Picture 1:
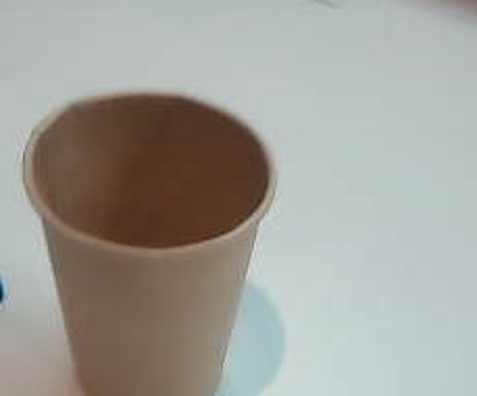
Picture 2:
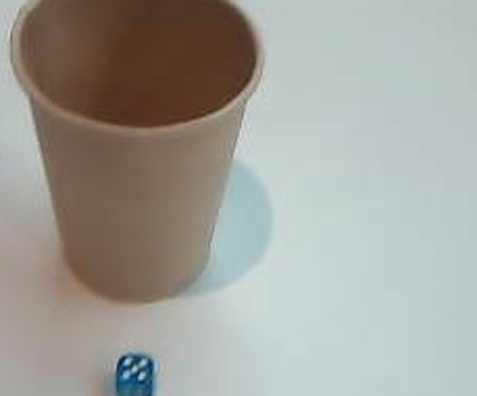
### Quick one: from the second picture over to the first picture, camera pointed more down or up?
up

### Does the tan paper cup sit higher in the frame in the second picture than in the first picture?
yes

